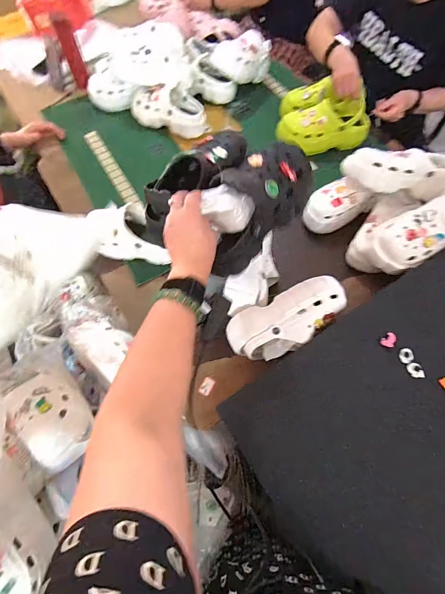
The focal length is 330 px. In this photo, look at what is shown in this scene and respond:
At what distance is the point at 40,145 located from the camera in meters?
1.037

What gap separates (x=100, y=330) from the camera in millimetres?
742

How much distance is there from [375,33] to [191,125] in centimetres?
63.4

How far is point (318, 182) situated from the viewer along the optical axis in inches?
36.16

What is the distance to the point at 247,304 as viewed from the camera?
712 millimetres

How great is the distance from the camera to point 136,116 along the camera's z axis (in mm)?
1057

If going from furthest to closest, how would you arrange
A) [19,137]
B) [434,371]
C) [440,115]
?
[440,115]
[19,137]
[434,371]

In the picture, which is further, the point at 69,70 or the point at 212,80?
the point at 69,70

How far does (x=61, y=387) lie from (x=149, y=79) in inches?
36.93

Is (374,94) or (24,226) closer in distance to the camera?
(24,226)

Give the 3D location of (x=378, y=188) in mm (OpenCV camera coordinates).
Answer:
(363, -252, 760)

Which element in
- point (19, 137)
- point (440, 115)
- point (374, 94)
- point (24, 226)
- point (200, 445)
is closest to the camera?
point (24, 226)

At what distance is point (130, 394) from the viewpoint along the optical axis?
29.6cm

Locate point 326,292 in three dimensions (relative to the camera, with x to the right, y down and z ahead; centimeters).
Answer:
(21.1, -1.0, 66.2)

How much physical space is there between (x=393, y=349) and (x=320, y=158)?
0.648m

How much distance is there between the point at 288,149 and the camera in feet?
1.829

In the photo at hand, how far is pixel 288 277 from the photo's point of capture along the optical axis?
829 mm

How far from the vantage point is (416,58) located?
0.965 m

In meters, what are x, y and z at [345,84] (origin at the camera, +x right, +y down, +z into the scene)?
(0.347, -0.599, 0.919)

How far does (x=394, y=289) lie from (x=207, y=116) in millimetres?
800

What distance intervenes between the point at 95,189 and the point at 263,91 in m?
0.670

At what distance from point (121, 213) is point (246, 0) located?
1.110 meters

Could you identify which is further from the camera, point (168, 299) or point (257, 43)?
point (257, 43)
